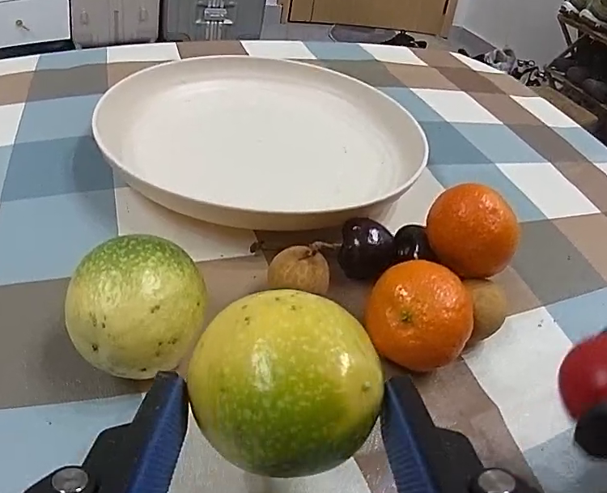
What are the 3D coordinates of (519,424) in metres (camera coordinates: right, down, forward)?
(0.105, 0.085, 0.213)

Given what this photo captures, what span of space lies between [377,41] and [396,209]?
224.3 cm

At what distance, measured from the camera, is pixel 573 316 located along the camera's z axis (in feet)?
0.911

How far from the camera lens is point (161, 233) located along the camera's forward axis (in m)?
0.281

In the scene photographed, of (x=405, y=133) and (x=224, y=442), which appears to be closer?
(x=224, y=442)

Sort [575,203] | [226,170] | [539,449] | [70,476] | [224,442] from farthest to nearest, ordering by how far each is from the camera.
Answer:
[575,203]
[226,170]
[539,449]
[224,442]
[70,476]

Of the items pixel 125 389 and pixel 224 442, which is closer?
pixel 224 442

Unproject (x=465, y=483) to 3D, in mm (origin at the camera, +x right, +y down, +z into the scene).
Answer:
(28, 40, 75)

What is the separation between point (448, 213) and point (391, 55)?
0.407m

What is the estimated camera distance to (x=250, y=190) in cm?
31.7

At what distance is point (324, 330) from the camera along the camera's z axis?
0.363 feet

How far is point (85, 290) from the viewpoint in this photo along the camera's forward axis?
0.561 ft

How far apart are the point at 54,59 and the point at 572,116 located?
1696 mm

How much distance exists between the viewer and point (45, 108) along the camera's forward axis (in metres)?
0.376

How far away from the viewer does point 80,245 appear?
0.261 meters

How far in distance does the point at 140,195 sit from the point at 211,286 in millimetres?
91

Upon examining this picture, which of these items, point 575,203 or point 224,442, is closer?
point 224,442

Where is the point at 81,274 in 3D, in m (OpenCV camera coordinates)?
(-0.084, 0.010, 0.175)

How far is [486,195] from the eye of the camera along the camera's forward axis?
0.236 metres

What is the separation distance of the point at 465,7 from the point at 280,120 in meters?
2.725

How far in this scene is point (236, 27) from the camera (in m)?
1.813

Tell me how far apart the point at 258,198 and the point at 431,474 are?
249 mm

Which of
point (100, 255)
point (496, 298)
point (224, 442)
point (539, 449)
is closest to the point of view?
point (224, 442)
